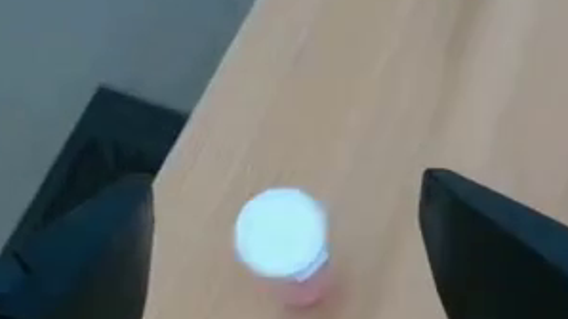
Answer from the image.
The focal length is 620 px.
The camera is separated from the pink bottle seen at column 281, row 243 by 18 centimeters.
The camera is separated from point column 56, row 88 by 143 centimeters.
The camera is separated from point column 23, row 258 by 7 centimeters.
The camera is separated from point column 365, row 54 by 27 centimeters.
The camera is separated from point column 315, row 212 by 19 centimeters.
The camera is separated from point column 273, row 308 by 24 centimeters.
